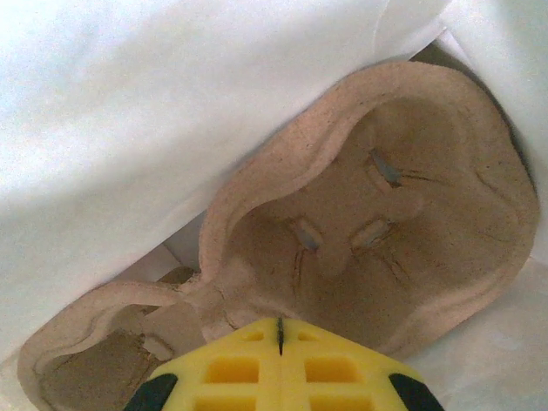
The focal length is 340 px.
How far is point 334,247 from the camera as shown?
0.536 feet

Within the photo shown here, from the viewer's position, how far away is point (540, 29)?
0.09 metres

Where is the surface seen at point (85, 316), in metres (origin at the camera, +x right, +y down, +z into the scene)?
(-0.069, 0.040, 0.123)

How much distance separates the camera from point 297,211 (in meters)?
0.16

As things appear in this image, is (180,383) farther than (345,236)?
No

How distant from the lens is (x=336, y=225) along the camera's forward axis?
161mm

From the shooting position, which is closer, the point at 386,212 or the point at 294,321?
the point at 294,321

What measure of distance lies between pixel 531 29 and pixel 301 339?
0.10 meters

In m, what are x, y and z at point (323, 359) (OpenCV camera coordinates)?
(0.010, 0.032, 0.069)

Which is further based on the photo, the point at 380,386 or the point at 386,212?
the point at 386,212

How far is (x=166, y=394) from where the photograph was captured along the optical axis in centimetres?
5.6

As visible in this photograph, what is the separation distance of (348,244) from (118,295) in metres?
0.10

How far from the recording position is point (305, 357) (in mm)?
69

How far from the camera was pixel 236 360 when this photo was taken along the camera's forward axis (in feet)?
0.23

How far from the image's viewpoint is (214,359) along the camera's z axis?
6.9cm
